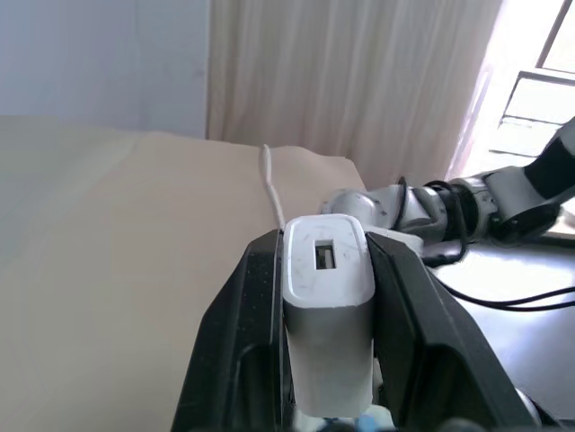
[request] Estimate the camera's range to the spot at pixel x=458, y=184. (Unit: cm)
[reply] 34.7 cm
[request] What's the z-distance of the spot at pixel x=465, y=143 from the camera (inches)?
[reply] 64.3 in
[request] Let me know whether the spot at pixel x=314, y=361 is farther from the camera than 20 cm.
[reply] No
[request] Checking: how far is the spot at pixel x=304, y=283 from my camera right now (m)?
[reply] 0.080 m
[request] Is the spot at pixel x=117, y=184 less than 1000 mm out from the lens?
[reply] Yes
